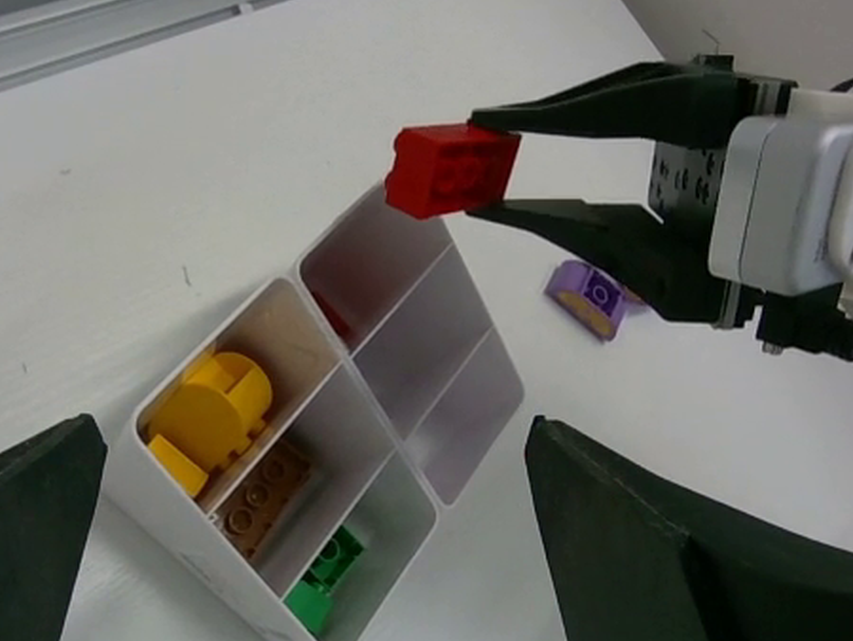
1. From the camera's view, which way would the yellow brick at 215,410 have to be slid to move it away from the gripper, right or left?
left
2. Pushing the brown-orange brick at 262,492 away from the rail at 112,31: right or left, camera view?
right
